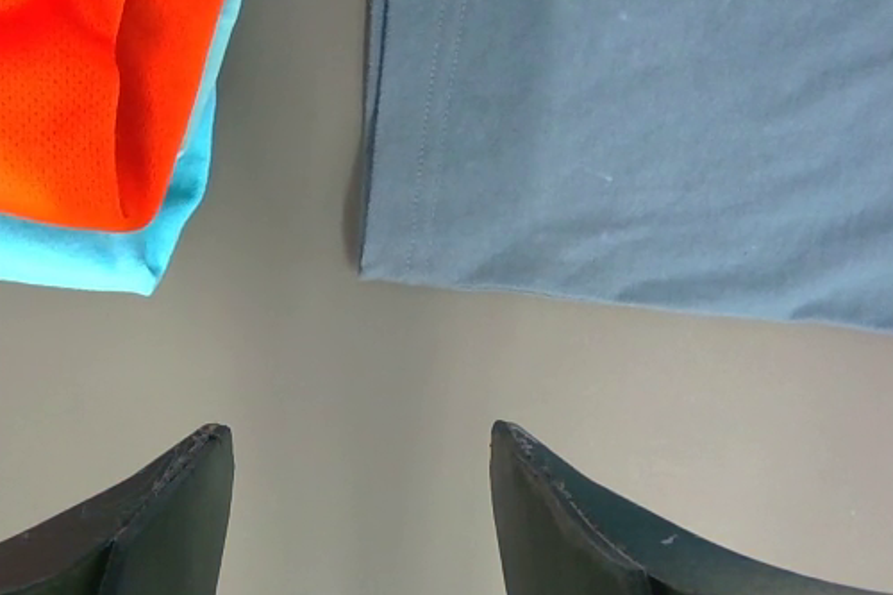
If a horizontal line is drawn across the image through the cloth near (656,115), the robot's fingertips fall below it.
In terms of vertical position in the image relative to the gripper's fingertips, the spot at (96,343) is further up.
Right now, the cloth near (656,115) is 14 cm from the gripper tips.
